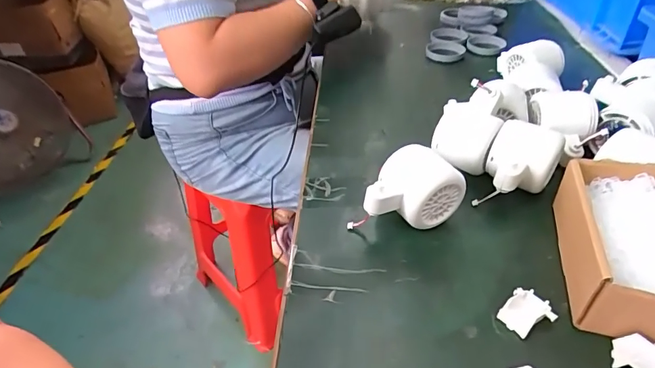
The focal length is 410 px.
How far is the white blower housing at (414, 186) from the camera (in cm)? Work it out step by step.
Edge pixels: (420, 144), (370, 215)
Real size ≈ 7.3 cm
Apparent size = √((420 - 370)² + (215 - 144)²) = 87 px
Depth = focal length · real size / apparent size = 410 · 7.3 / 87 = 34.4 cm
